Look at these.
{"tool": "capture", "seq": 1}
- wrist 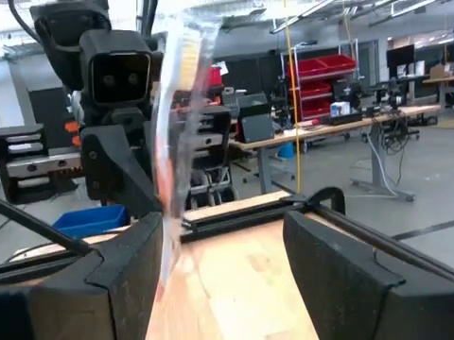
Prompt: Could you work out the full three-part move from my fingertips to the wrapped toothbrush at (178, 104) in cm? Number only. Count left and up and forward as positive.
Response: (1.8, 3.3, 5.8)

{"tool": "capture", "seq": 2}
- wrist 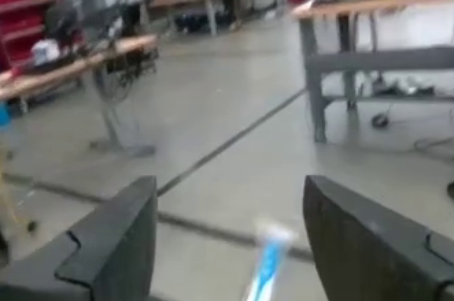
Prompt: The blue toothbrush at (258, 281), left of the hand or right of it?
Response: right

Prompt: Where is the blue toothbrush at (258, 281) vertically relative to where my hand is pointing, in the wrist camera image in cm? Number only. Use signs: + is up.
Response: -13.8

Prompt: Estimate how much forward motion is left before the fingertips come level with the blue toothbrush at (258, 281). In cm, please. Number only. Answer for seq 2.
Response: 12.8

